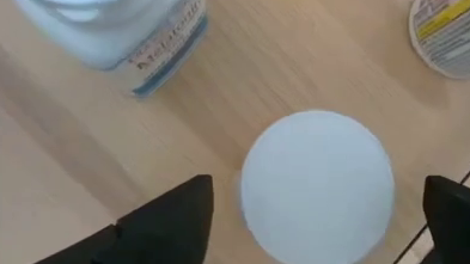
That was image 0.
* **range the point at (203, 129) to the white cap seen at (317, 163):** 0.08 metres
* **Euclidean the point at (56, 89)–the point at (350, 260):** 0.14 metres
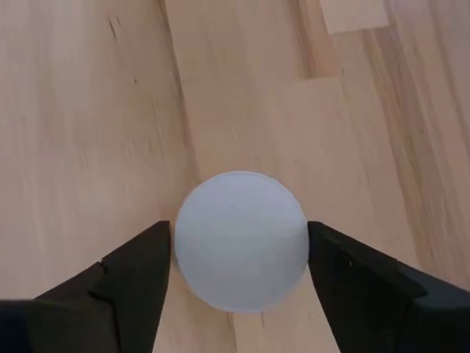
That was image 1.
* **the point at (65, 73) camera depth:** 0.16 metres
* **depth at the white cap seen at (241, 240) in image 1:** 0.10 metres
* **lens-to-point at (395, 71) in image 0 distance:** 0.18 metres
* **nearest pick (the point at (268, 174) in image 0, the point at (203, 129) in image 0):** The point at (268, 174) in image 0
